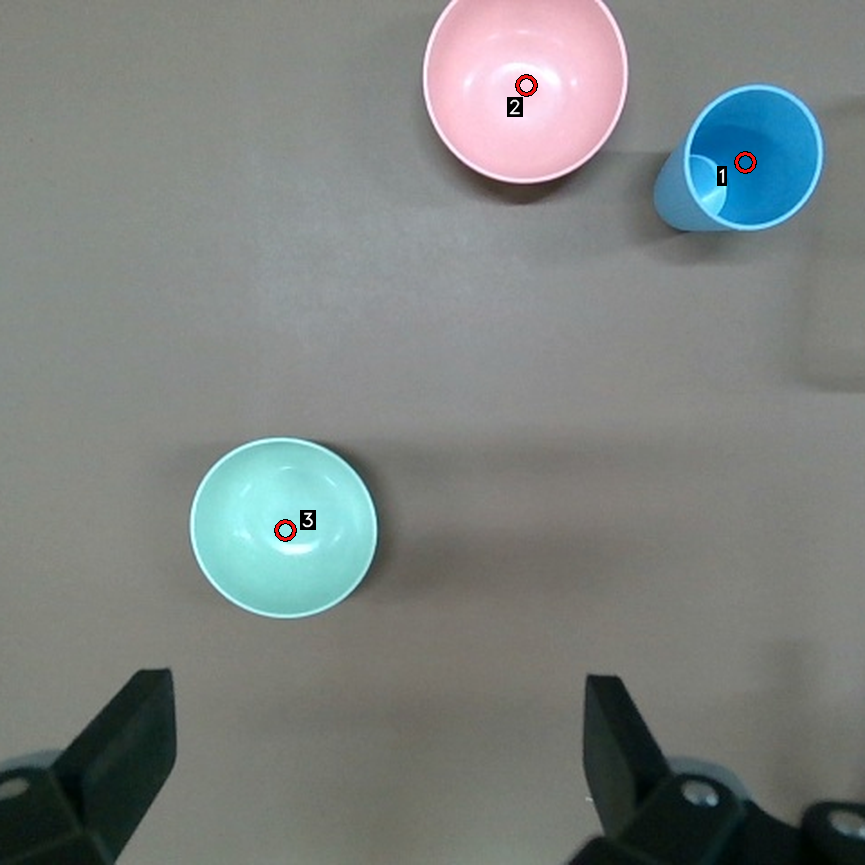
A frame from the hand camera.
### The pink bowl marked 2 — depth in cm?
about 49.4 centimeters

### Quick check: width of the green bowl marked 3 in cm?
about 14.0 centimeters

